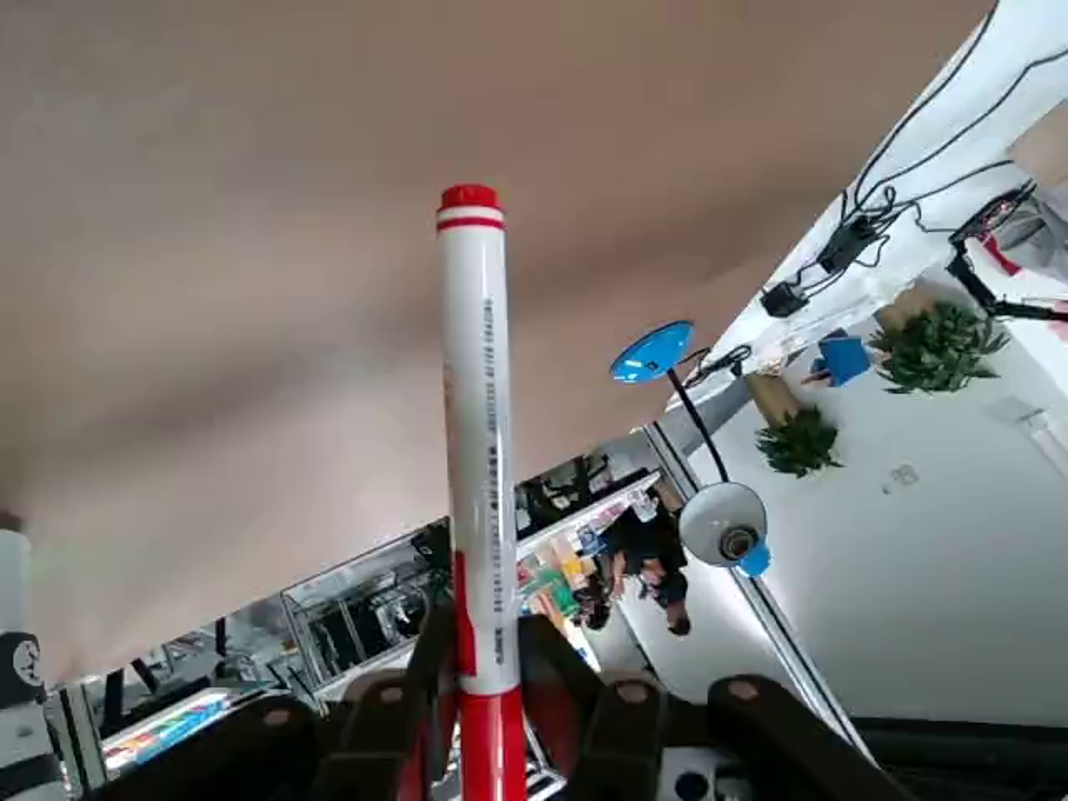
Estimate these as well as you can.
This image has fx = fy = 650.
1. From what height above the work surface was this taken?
It's 288 mm up.
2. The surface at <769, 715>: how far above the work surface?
Its height is 314 mm.
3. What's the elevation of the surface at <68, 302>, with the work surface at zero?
Its height is 0 mm.
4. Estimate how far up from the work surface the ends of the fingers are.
The tips are 282 mm up.
